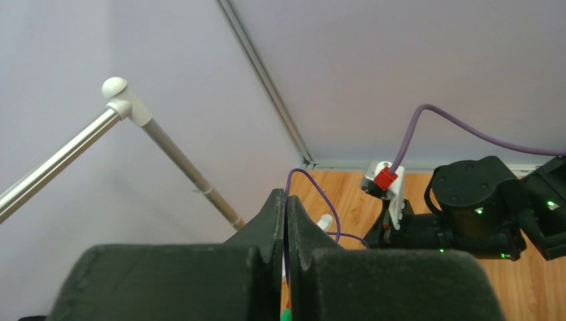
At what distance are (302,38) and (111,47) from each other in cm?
42.6

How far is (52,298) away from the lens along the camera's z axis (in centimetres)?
46.3

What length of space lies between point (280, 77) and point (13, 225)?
66.6 cm

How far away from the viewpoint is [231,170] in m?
0.78

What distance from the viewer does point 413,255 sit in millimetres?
35

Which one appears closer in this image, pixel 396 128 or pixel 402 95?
pixel 402 95

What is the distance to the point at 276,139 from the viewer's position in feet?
3.06

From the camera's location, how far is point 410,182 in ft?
2.50

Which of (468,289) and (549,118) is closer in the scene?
(468,289)

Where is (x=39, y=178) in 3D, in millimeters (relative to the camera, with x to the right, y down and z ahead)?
(-252, 15, 288)

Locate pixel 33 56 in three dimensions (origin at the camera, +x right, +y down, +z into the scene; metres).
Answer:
(-0.398, -0.167, 0.445)

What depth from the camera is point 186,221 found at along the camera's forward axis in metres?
0.67

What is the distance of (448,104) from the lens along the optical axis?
68.7cm

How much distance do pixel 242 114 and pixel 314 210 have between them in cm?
34.1

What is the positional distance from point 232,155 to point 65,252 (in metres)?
0.41

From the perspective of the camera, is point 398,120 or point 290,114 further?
point 290,114

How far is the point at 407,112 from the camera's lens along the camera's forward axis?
74.8 cm
